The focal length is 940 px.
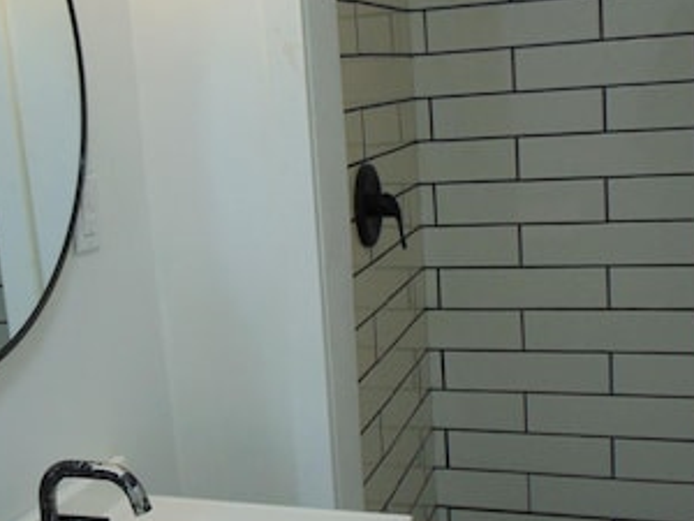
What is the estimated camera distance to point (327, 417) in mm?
1492

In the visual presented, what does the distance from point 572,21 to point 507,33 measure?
0.46 feet

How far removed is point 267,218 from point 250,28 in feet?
0.95

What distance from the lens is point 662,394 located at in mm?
2233

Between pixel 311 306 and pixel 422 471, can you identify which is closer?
pixel 311 306

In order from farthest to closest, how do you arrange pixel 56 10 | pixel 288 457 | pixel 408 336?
pixel 408 336 > pixel 288 457 > pixel 56 10

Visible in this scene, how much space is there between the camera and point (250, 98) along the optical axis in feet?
4.70

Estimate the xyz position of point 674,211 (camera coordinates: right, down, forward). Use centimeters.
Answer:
(72, -11, 215)

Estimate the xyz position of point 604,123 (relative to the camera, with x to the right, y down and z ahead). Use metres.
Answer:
(0.57, -0.30, 2.14)

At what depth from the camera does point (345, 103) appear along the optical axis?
174cm

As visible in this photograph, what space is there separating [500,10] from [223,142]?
0.95 m

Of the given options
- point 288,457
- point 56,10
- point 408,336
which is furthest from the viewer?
point 408,336

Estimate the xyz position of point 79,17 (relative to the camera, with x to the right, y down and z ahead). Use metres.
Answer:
(-0.39, -0.36, 1.34)

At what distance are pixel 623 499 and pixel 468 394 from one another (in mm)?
430

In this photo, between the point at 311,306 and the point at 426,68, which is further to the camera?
the point at 426,68

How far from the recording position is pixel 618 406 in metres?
2.26

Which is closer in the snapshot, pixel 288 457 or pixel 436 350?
pixel 288 457

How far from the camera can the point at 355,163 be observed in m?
1.79

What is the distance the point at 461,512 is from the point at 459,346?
439 millimetres

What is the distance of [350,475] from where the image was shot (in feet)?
5.15

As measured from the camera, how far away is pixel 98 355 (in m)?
1.38

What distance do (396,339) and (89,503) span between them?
91 cm

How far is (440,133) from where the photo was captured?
2.23 meters
